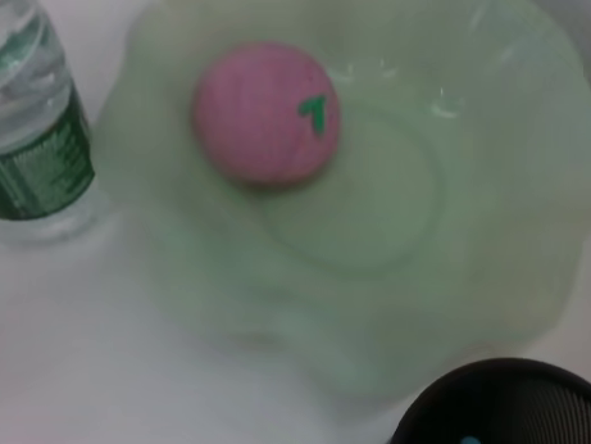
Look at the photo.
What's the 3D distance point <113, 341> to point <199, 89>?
Best guess: 0.114 m.
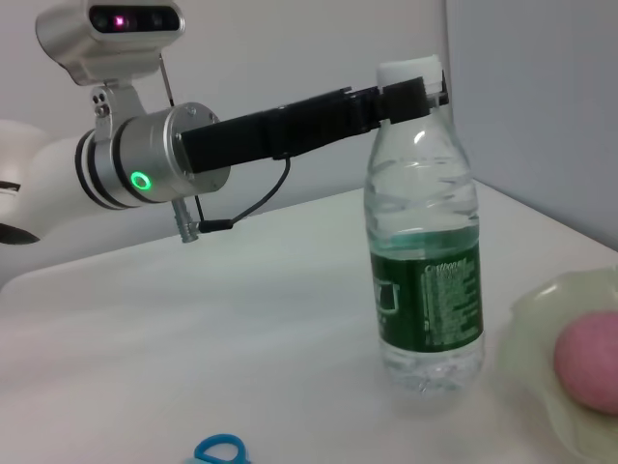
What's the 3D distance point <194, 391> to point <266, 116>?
Best guess: 0.249 m.
